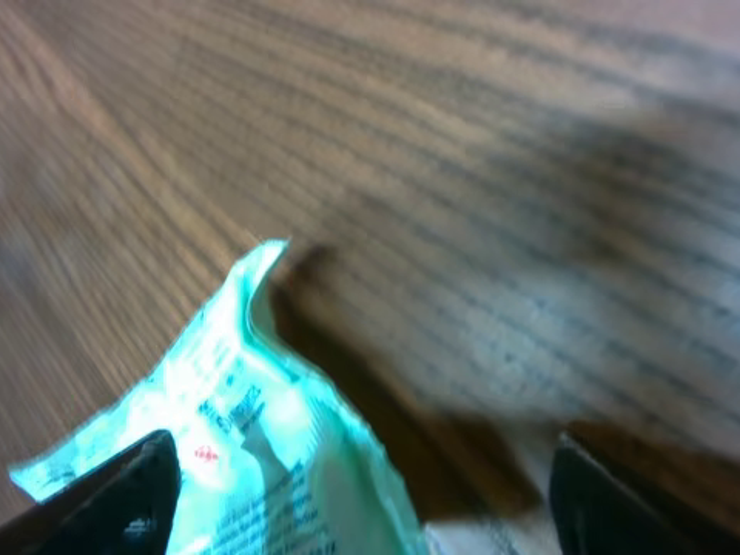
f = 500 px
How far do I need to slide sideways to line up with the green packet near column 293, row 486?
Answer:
0.5 inches left.
